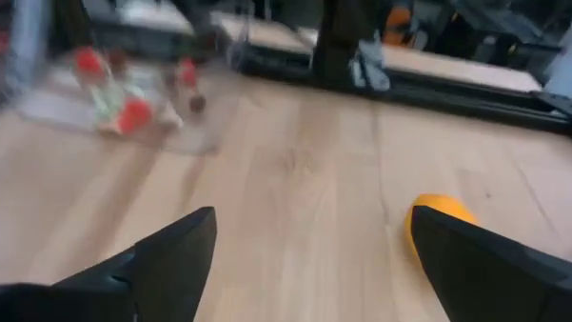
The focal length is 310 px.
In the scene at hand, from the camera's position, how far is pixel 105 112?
0.333m

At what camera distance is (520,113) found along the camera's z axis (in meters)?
0.463

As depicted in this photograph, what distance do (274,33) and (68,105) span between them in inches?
14.13

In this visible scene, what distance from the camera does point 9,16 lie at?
14.07 inches

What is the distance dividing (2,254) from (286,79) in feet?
1.223

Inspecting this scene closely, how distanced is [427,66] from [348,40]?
248 millimetres

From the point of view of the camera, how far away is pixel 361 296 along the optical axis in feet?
0.823

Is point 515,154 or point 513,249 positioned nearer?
point 513,249

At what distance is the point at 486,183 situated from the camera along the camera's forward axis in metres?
0.369

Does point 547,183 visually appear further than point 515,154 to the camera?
No

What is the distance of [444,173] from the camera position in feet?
1.219

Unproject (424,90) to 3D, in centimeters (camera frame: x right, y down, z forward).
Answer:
(21.6, -11.0, 48.3)

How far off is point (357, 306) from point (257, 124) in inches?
9.32

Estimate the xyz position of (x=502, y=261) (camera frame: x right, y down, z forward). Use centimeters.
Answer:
(4.8, 2.2, 6.8)

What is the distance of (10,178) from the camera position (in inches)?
11.21

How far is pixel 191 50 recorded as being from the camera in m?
0.458

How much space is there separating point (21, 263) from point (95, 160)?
4.43 inches

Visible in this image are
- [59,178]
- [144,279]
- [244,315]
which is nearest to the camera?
[144,279]

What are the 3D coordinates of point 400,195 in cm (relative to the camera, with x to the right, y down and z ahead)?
(12.5, 3.8, 33.6)

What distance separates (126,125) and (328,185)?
0.228 m

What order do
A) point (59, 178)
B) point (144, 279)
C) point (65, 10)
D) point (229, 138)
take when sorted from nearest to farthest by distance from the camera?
1. point (144, 279)
2. point (59, 178)
3. point (229, 138)
4. point (65, 10)

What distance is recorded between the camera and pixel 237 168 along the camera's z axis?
33.2 cm

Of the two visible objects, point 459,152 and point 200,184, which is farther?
point 459,152
